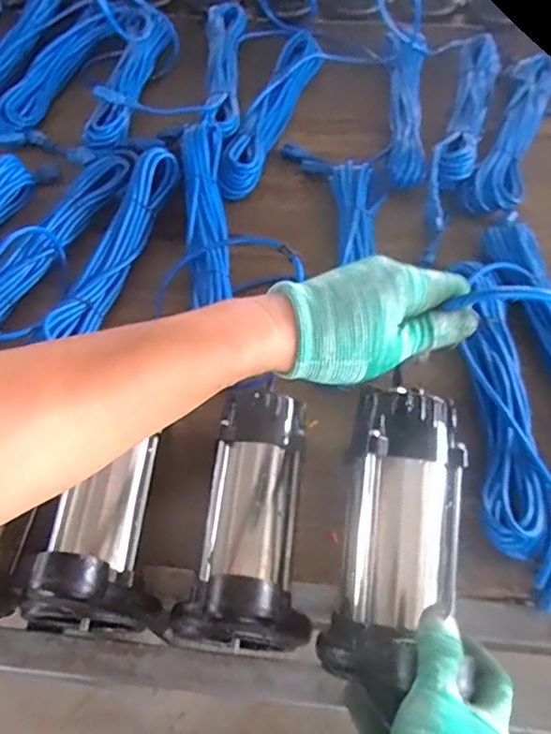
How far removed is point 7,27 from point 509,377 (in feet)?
3.283

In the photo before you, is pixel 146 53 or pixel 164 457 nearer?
pixel 164 457

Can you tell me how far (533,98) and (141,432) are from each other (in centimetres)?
81.9

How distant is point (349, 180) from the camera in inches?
31.46

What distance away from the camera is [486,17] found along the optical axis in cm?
102.8

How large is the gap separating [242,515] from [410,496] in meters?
0.158

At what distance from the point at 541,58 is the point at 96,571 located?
96.3cm

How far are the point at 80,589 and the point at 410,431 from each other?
29.2 centimetres

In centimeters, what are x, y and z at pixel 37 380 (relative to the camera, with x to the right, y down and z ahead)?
(-13.0, 0.7, 32.0)

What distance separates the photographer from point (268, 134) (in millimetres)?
885

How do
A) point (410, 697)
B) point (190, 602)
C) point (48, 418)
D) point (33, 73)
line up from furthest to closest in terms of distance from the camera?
point (33, 73)
point (190, 602)
point (410, 697)
point (48, 418)

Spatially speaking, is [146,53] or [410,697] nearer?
[410,697]

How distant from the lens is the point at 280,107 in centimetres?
90.7

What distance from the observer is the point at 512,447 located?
59.9 centimetres

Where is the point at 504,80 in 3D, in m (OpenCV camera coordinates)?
(0.362, -0.454, 0.929)

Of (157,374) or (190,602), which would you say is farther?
(190,602)

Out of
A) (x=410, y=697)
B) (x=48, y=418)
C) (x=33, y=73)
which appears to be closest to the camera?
(x=48, y=418)

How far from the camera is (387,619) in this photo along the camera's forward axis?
1.535 feet

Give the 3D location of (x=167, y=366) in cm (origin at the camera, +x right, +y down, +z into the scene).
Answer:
(-6.1, 0.0, 32.9)

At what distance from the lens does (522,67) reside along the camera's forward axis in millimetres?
912

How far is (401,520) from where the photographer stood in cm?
49.2

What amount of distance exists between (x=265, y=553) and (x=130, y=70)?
78.2 centimetres

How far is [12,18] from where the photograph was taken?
1035 mm
